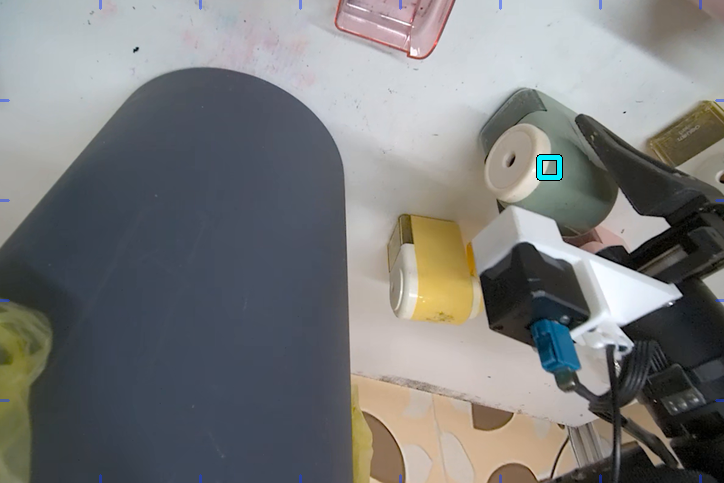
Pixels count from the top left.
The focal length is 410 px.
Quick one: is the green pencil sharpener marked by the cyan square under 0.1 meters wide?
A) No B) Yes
B
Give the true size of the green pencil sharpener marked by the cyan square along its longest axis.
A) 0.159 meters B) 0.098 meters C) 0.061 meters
B
